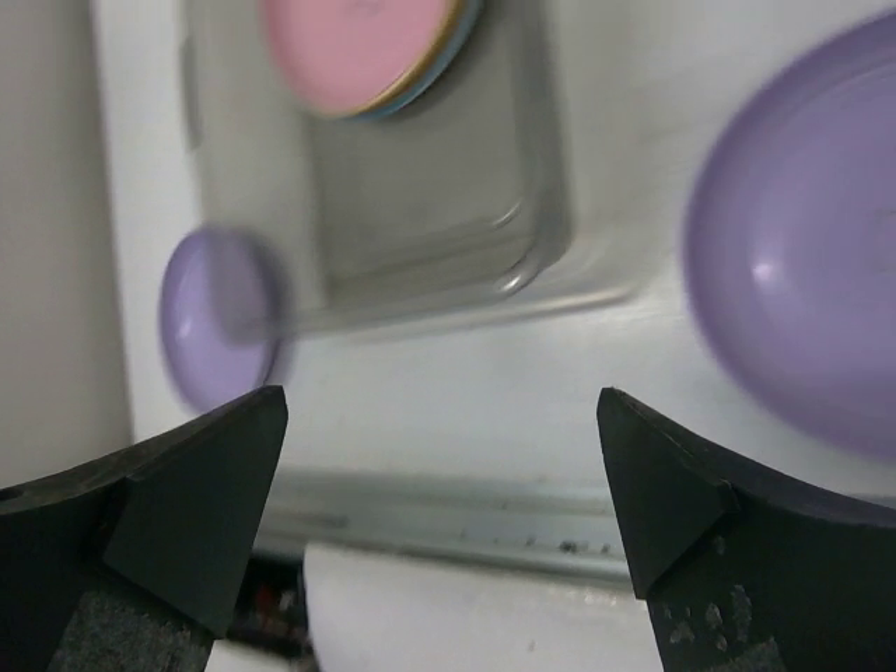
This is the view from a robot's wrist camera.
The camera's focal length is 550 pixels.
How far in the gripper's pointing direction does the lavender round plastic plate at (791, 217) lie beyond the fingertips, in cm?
14.6

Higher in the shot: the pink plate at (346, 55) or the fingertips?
the pink plate at (346, 55)

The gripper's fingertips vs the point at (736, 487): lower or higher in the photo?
higher

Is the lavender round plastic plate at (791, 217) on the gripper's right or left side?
right

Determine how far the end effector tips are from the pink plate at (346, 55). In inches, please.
14.3

